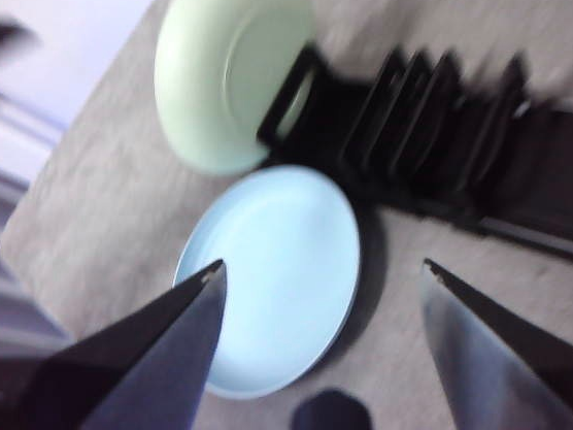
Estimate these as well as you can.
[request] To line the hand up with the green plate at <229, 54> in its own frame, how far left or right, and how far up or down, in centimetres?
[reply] left by 7.0, then up by 3.5
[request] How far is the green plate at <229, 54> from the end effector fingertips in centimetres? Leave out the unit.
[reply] 25.3
